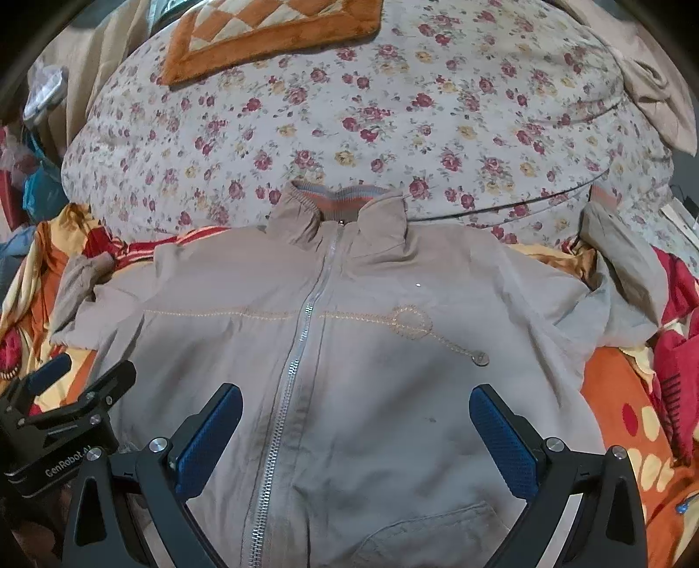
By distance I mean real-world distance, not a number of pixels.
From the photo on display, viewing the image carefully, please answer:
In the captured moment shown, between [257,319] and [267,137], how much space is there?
0.280 m

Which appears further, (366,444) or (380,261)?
(380,261)

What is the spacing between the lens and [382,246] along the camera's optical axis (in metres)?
0.295

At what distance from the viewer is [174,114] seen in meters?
0.322

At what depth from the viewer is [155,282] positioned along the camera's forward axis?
0.281m

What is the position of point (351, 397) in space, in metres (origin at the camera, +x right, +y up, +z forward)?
(0.000, -0.059, 0.175)

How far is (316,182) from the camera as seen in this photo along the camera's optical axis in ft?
1.091

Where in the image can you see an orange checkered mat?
(261, 29)

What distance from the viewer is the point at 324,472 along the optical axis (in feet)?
0.439

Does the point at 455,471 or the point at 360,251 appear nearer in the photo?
the point at 455,471

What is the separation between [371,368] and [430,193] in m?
0.249

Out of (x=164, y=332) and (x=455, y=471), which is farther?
(x=164, y=332)

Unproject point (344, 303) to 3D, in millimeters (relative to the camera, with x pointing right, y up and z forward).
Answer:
(-7, 5, 243)

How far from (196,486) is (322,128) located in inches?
15.56

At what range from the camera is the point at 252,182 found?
1.120 feet

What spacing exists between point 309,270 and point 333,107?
24.4cm

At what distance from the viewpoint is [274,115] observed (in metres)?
0.314

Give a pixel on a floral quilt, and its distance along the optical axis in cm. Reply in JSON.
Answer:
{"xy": [393, 109], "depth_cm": 29.8}

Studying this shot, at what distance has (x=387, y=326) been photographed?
0.221 m
